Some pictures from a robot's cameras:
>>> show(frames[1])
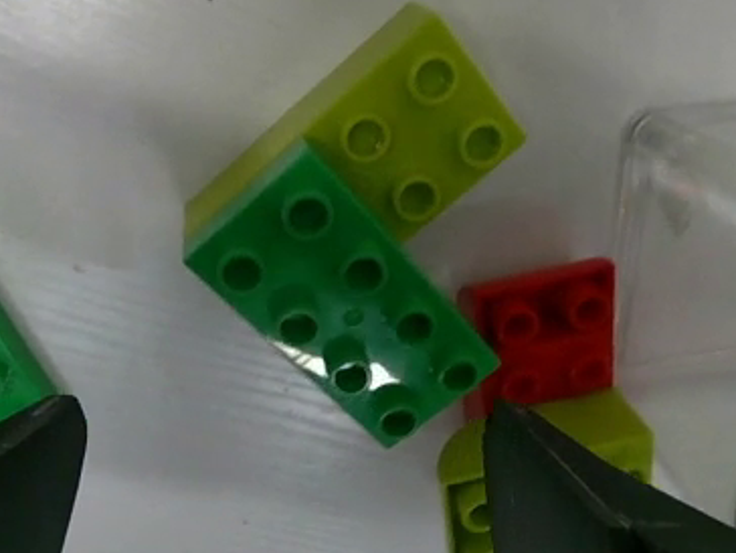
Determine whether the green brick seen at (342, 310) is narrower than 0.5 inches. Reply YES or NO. NO.
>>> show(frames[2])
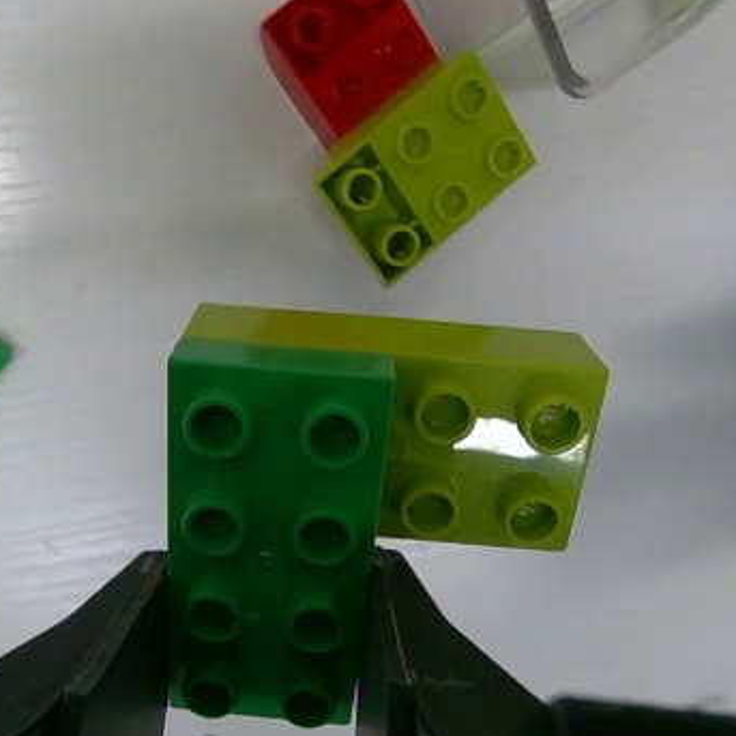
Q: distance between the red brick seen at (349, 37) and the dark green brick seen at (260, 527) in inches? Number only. 5.3
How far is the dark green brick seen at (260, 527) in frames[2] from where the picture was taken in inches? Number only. 4.9
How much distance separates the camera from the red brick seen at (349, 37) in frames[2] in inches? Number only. 7.8
